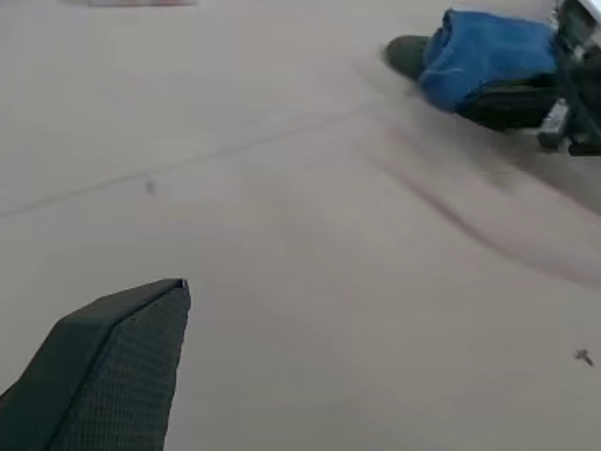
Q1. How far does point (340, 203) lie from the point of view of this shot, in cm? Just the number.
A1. 31.7

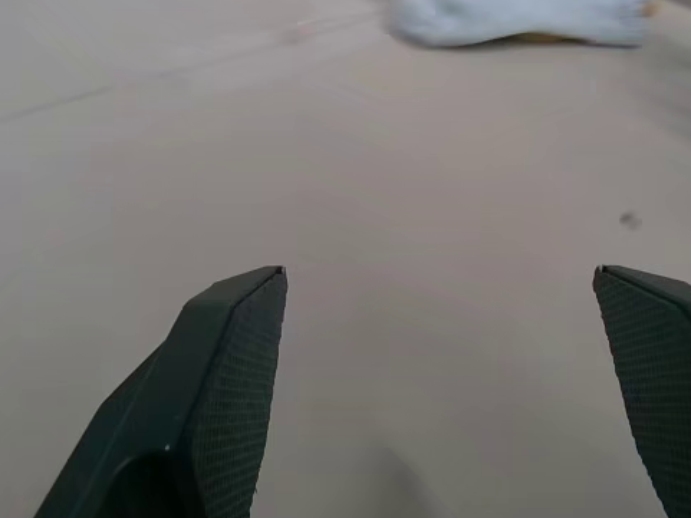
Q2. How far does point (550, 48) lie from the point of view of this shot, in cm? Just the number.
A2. 32.3

